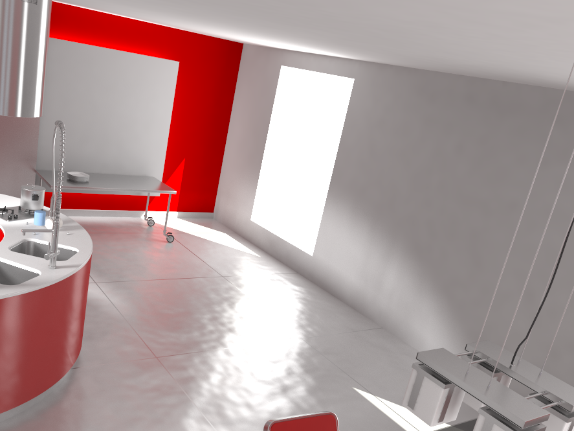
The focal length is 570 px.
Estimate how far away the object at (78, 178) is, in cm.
678.8
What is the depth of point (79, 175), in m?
6.766
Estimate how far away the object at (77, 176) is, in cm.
677.9
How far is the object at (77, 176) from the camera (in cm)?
678.2
